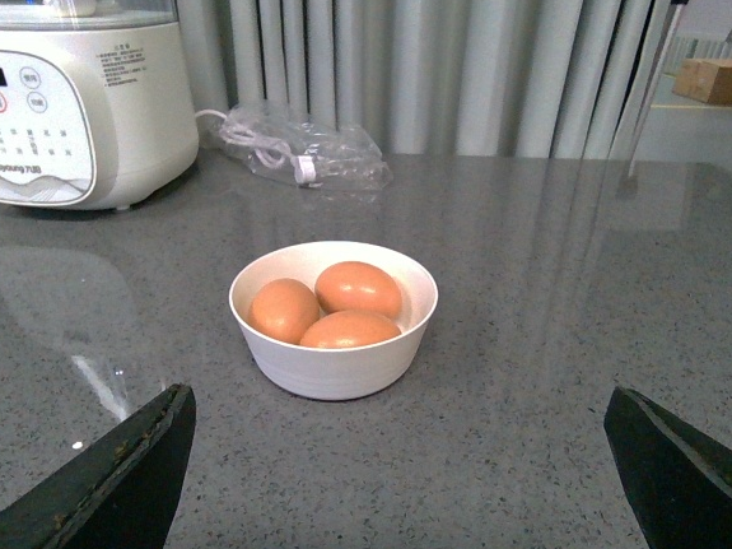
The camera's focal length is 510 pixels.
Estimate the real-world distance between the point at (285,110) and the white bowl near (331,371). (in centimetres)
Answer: 49.7 cm.
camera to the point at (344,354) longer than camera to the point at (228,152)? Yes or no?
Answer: No.
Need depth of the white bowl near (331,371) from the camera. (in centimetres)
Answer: 25.2 cm.
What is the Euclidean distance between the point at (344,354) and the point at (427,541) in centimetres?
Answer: 8.8 cm.
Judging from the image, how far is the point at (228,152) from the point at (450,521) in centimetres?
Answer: 56.8 cm.
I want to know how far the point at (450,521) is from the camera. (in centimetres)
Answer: 21.5 cm.
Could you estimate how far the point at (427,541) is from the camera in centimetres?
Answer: 20.6 cm.
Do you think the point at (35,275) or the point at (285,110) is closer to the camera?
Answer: The point at (35,275).
